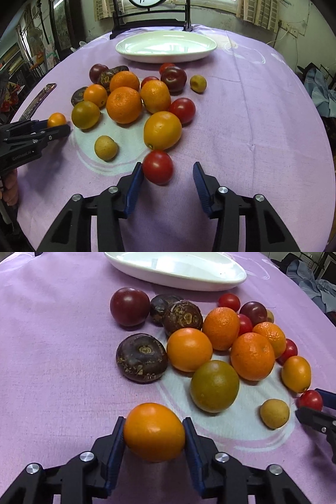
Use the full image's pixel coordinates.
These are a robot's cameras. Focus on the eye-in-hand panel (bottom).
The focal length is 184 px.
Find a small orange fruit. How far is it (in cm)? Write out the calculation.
Location: (154, 432)
Edges: (124, 426), (185, 439)
Size in the image = √((185 - 124)² + (439 - 426)²) = 62 px
Real size ≈ 3.5 cm
Distance from the camera = focal length × real size / size in the image = 184 × 3.5 / 62 = 10.4 cm
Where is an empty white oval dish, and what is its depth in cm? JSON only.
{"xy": [175, 263], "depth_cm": 29.8}
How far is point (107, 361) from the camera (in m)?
0.16
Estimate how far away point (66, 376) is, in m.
0.14
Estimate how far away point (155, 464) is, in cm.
11.3
